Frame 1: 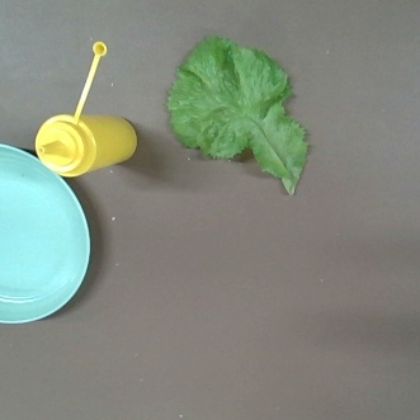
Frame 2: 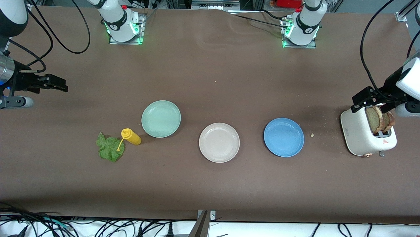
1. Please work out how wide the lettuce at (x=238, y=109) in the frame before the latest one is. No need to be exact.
approximately 15 centimeters
